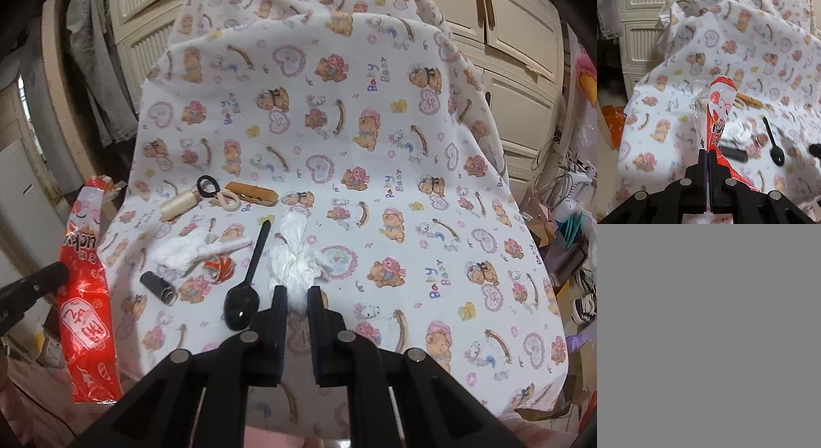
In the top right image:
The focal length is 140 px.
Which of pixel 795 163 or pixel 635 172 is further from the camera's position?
pixel 795 163

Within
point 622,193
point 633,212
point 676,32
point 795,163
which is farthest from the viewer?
point 676,32

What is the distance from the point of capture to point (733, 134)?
22.7 cm

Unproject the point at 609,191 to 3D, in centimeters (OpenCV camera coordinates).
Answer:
(-42.0, 33.7, 43.1)

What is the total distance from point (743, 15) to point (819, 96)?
13.50 inches

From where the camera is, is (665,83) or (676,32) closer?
(676,32)

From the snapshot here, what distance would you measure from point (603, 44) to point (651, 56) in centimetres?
63.2

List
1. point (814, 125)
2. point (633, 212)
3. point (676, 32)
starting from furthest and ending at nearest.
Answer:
point (814, 125)
point (676, 32)
point (633, 212)

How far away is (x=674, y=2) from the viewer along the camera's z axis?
9.90 inches

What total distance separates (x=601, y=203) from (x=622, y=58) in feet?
2.08

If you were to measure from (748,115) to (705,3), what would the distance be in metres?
0.25

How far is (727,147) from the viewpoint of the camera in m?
0.21

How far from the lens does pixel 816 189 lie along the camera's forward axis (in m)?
0.18

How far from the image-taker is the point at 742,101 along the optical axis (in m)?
0.31

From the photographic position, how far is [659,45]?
1.116ft

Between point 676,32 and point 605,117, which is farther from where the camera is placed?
point 605,117

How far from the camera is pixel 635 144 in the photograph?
189mm

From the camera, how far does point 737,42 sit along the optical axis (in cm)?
26.0

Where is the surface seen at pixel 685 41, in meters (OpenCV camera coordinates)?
(-0.044, -0.135, 0.247)

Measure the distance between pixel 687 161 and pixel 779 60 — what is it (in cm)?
28.3

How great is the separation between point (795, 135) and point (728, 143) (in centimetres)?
16.5

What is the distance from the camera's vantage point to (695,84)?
0.31m

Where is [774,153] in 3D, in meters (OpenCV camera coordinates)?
(0.116, 0.072, 0.226)
